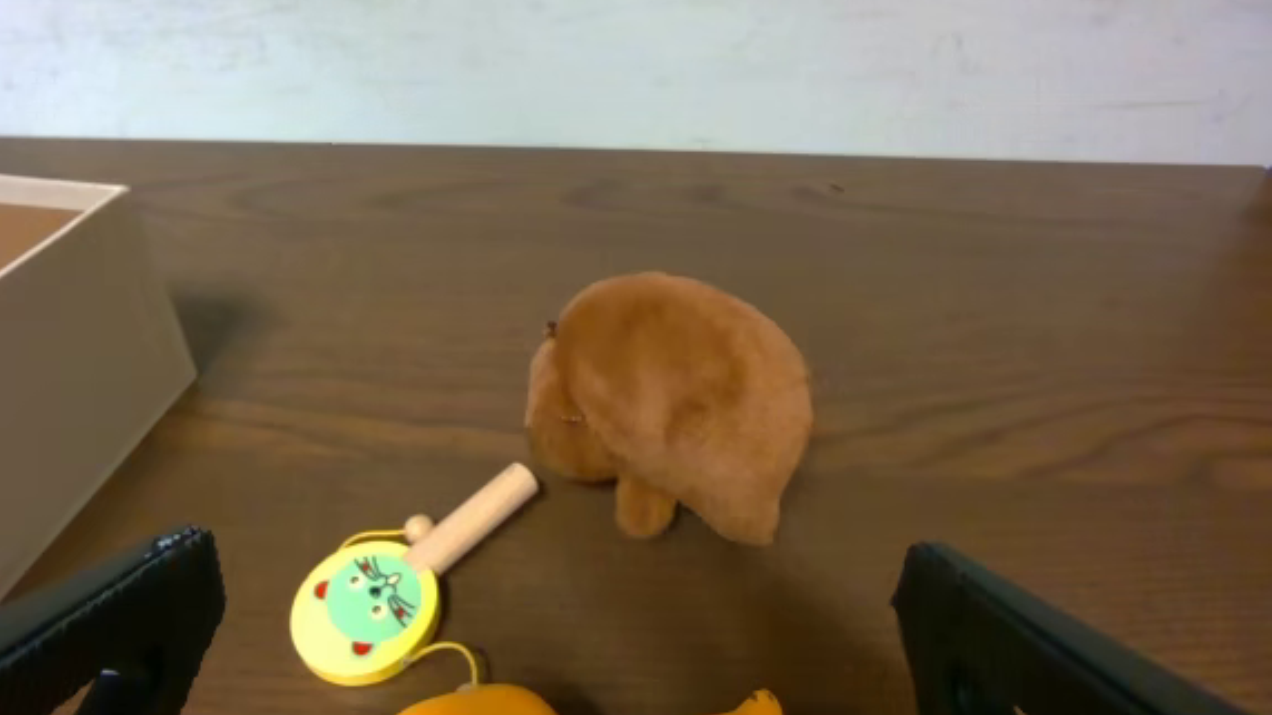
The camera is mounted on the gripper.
Input: Taking the square white cardboard box at (21, 364) as the reference point, is the plush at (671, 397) to the right or to the left in the picture?
Output: right
Input: Does the plush exceed the width that fits between gripper fingers opened to 4.8 cm?
Output: yes
